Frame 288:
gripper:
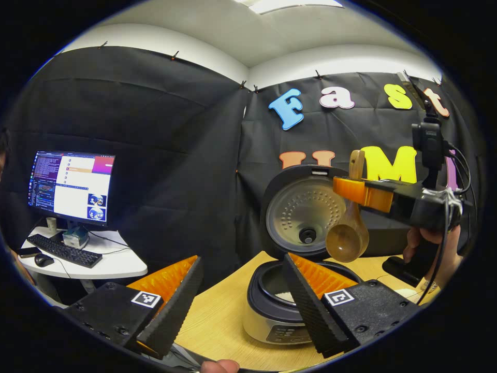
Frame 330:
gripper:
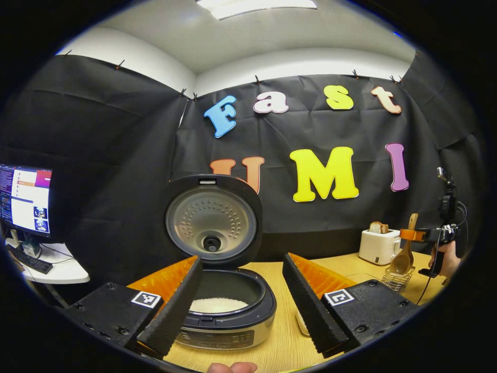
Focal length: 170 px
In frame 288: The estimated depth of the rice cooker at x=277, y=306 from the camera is 165 mm.
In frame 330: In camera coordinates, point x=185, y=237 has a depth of 338 mm.
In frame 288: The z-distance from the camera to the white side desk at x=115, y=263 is 341 mm.
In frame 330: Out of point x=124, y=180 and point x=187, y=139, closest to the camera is point x=124, y=180.
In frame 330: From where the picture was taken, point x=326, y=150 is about 741 mm away.
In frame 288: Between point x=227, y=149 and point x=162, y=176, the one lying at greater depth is point x=227, y=149.
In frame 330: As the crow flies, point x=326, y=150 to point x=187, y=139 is 903 mm.
